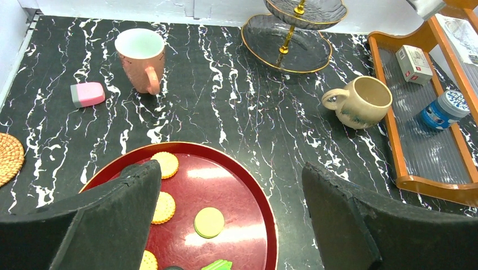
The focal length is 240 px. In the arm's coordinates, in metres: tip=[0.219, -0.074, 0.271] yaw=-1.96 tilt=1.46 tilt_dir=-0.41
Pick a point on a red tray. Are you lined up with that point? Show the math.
Red tray: at (213, 183)
Spot straight below the gripper: (200, 242)
Offset right in the image ≈ 0.015 m
Offset up in the image ≈ 0.096 m
Image right, in the arm's axes = (cos(yaw), sin(yaw)) = (cos(-1.96), sin(-1.96)) = (-0.379, -0.925)
Image up, in the arm's axes = (-sin(yaw), cos(yaw)) = (0.925, -0.379)
Move = offset right × image right + offset up × image up = 0.015 × (-0.379, -0.925) + 0.096 × (0.925, -0.379) = (0.083, -0.050) m
Goal = tip + move = (0.219, -0.074) + (0.083, -0.050) = (0.302, -0.124) m
Length of the move = √(0.083² + (-0.050)²) = 0.097 m
Lined up (within 0.02 m)? 0.097 ≥ 0.02, so no
